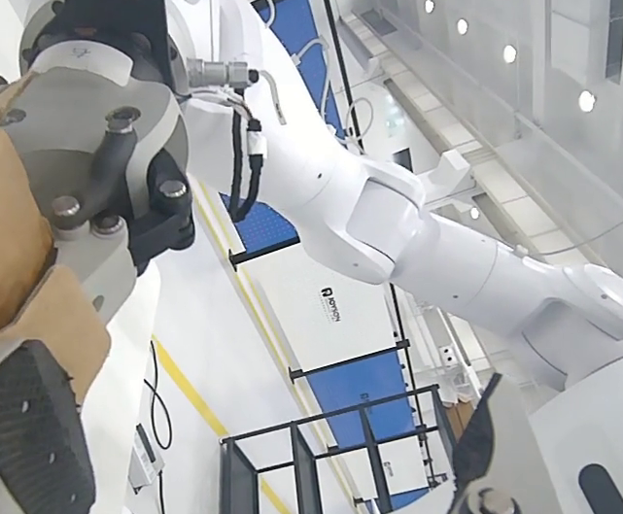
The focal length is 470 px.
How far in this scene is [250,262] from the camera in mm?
3637

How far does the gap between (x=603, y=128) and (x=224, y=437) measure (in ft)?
14.689

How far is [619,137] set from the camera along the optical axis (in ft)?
15.201

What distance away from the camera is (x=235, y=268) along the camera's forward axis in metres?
3.589

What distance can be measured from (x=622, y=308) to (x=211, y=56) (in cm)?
45.4

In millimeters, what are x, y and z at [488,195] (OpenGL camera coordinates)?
(2007, 671, -5823)

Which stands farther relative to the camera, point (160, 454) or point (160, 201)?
point (160, 454)

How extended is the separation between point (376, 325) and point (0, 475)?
12.747 feet

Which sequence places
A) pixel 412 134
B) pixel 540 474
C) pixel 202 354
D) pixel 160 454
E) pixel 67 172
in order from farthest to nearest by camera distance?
pixel 412 134
pixel 202 354
pixel 160 454
pixel 67 172
pixel 540 474

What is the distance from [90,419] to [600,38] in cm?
536.5

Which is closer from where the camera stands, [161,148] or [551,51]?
[161,148]

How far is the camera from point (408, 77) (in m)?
6.755

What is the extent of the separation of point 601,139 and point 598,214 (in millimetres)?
679

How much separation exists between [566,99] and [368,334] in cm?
317.8

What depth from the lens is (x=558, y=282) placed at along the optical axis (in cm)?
53.1

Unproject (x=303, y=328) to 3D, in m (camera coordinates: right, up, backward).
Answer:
(-0.061, -0.587, -3.848)

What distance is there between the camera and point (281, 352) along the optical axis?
3937 millimetres

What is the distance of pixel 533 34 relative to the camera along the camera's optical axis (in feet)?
17.404

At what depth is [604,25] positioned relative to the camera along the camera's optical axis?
455.1 centimetres

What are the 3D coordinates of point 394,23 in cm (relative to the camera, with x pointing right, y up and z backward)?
(107.7, 307.9, -706.5)

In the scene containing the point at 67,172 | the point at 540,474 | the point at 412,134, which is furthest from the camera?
the point at 412,134

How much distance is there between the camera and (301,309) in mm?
3786

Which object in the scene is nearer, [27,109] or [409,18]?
[27,109]
